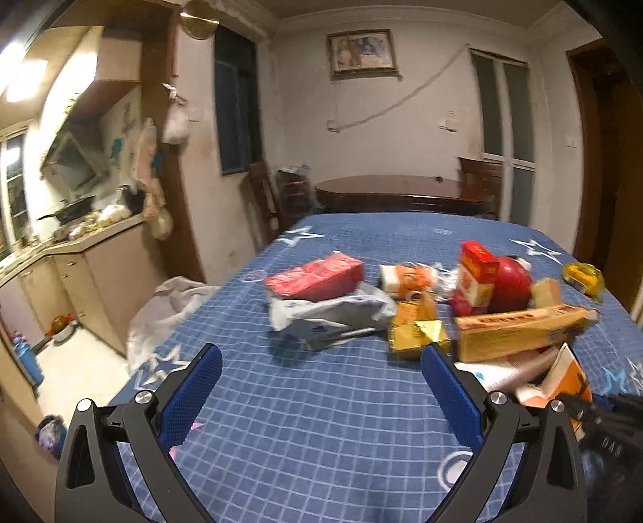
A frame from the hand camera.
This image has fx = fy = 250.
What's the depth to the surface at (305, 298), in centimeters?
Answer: 29 centimeters
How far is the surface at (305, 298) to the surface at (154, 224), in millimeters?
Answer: 1196 millimeters
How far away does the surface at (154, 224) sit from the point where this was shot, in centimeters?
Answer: 107 centimeters
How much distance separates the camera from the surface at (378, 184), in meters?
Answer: 1.34 meters
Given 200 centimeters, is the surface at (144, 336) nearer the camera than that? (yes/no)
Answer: Yes
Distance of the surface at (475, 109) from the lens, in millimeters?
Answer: 1462 millimeters
